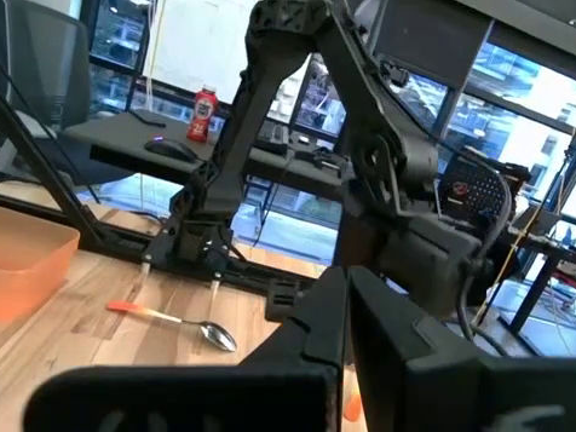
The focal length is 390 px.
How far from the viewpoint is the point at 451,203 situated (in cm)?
221.9

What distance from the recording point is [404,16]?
3.10 metres

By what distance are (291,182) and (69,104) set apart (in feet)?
5.88

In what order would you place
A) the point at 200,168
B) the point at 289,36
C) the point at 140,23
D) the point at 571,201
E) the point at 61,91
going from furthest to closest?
the point at 571,201 > the point at 140,23 > the point at 61,91 > the point at 200,168 > the point at 289,36

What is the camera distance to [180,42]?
2957mm

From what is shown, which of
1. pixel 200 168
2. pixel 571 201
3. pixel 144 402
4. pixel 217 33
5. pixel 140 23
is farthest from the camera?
pixel 571 201

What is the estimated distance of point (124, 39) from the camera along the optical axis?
321.0 cm

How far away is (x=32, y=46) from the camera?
191.4cm

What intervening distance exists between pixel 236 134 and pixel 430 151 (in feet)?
0.91

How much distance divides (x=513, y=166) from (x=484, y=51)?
5.128 feet

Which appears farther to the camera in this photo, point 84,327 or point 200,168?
point 200,168

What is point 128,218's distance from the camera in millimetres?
746

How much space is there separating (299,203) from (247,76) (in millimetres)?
3043

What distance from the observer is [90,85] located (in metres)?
2.35

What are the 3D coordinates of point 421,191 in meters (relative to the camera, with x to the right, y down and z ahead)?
(0.125, -0.022, 0.359)

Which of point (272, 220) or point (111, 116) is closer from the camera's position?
point (111, 116)

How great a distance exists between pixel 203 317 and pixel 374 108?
362mm

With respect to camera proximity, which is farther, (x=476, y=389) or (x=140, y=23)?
(x=140, y=23)

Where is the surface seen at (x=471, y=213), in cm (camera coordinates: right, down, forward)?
(108.3, -1.4, 225.1)

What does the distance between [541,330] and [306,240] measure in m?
2.13

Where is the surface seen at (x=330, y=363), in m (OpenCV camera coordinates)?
(0.006, 0.022, 0.057)

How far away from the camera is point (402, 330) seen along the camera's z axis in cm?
6.7

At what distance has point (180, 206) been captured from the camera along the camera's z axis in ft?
1.97
